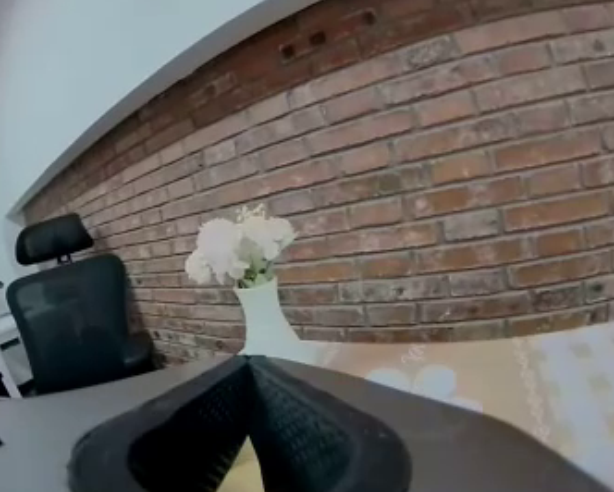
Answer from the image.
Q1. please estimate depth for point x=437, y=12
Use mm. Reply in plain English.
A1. The z-distance from the camera to point x=437, y=12 is 450 millimeters.

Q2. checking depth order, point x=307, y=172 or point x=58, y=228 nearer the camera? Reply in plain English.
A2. Out of point x=307, y=172 and point x=58, y=228, closest to the camera is point x=307, y=172.

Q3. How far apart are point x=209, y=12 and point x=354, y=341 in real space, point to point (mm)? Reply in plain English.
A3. The distance separating point x=209, y=12 and point x=354, y=341 is roughly 853 millimeters.

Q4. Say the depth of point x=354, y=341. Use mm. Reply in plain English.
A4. Along the camera's viewing axis, point x=354, y=341 is 716 millimeters out.

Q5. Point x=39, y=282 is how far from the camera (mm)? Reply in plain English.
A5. The image puts point x=39, y=282 at a depth of 822 millimeters.

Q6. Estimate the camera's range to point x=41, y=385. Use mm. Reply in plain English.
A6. Seen from the camera, point x=41, y=385 lies at a depth of 775 millimeters.

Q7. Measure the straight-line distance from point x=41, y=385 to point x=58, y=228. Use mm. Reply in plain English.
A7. A straight line from point x=41, y=385 to point x=58, y=228 would be 679 millimeters long.

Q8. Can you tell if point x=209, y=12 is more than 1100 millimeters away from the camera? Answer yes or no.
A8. No

